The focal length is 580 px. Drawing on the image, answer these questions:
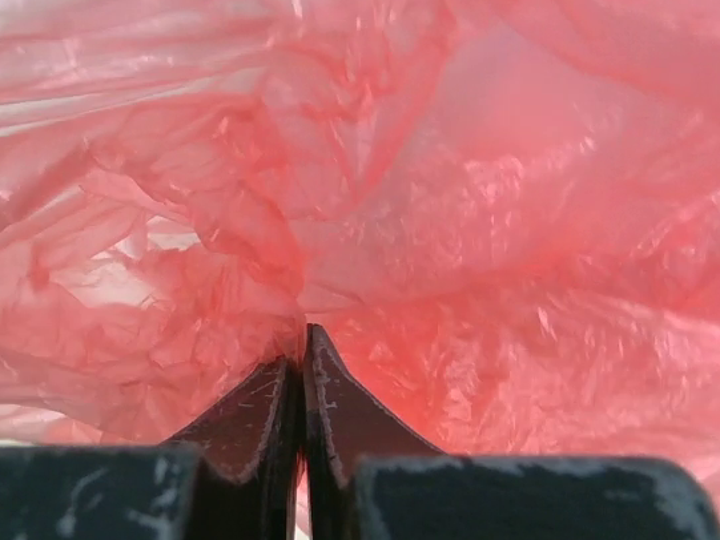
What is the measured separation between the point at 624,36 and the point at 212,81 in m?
0.182

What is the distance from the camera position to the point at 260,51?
0.266 metres

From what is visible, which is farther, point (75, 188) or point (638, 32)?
point (75, 188)

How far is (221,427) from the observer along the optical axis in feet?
0.270

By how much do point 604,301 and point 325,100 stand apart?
0.152 m

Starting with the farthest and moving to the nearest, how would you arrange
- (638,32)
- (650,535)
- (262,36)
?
(262,36), (638,32), (650,535)

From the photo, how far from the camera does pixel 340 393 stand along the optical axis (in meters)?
0.099

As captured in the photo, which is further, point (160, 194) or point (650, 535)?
point (160, 194)

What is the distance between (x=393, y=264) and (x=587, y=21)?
0.129 meters

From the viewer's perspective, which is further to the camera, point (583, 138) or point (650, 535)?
point (583, 138)

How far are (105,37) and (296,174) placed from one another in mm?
121

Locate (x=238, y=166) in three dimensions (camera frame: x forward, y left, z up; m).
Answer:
(0.269, 0.058, 0.049)

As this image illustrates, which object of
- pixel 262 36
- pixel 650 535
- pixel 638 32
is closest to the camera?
pixel 650 535

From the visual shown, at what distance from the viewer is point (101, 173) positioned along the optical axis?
279 mm

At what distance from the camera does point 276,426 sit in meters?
0.084

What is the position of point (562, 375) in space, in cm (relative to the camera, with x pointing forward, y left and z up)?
(25.8, -8.8, -4.6)

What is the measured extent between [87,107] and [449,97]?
178 millimetres

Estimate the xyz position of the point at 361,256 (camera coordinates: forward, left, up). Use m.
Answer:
(0.258, 0.000, 0.006)

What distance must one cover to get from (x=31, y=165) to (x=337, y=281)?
0.557 ft

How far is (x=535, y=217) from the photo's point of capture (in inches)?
10.06

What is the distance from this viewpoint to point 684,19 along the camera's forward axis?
23.7 centimetres

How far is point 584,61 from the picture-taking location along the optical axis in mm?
247

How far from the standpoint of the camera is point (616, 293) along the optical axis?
0.261 metres
